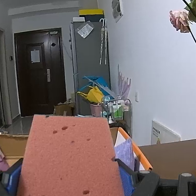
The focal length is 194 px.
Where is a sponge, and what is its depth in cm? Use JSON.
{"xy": [72, 163], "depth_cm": 12.4}
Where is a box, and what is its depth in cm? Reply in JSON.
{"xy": [143, 158], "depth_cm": 27.9}
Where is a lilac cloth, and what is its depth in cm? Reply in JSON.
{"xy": [123, 152], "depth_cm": 28.0}
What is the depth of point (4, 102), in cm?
376.9
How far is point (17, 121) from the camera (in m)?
4.27
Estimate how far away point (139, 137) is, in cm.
170.0
